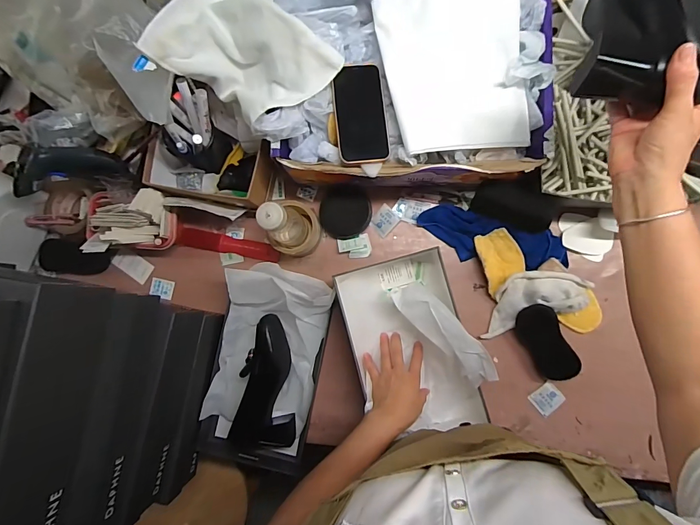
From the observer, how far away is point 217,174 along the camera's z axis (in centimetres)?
69.1

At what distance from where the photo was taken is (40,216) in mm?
678

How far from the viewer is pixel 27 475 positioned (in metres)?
0.326

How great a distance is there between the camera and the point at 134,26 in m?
0.482

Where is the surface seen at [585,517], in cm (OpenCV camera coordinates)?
(15.7, 17.1, 24.4)

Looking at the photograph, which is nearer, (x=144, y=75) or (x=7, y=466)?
(x=7, y=466)

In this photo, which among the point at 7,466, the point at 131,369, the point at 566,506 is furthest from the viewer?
the point at 131,369

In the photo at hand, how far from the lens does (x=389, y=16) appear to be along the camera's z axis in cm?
52.3

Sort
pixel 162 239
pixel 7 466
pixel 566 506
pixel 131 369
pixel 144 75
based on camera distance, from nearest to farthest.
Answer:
1. pixel 566 506
2. pixel 7 466
3. pixel 131 369
4. pixel 144 75
5. pixel 162 239

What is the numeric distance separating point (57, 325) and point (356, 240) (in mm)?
447

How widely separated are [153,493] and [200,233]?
420 millimetres

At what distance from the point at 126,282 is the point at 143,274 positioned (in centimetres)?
5.0

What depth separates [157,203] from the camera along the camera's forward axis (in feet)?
2.034

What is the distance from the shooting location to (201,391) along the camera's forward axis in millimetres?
611

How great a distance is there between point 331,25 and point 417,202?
1.018 feet

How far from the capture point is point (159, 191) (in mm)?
623

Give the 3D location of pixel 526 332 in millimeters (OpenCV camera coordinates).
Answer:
(299, 118, 618)

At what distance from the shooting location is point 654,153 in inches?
13.65

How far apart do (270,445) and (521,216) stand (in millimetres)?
583

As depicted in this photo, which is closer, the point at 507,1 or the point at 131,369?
the point at 131,369

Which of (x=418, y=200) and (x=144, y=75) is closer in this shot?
(x=144, y=75)

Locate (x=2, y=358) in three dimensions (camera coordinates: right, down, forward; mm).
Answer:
(-277, 77, 291)

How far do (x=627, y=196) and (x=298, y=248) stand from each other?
445mm
